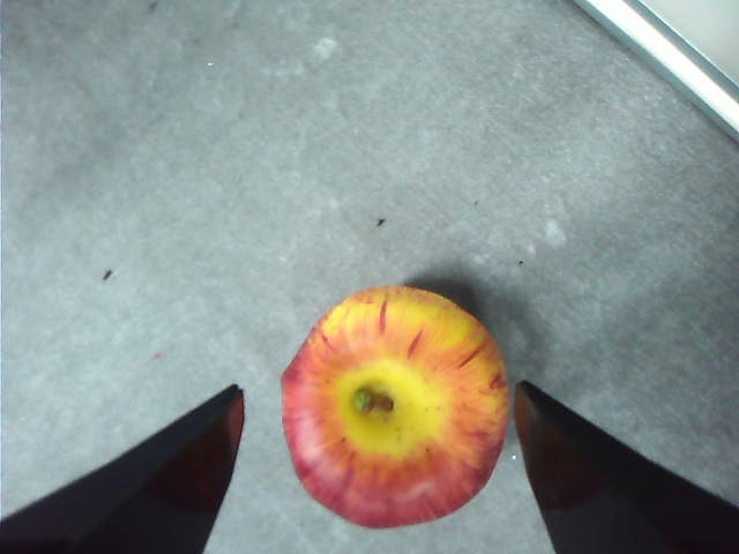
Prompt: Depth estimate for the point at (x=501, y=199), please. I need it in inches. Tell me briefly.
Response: I'd estimate 8 inches.

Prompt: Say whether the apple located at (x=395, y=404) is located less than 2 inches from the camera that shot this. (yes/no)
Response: no

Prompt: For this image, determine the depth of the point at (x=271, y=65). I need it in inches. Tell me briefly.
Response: It's 9 inches away.

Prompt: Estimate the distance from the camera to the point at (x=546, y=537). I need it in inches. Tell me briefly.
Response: Roughly 8 inches.

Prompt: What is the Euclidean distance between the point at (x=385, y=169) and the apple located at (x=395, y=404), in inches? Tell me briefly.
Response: Around 4 inches.

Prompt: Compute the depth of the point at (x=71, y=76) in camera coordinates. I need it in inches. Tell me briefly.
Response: Estimated at 9 inches.

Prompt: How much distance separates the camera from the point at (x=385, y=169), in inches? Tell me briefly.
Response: I'd estimate 8 inches.

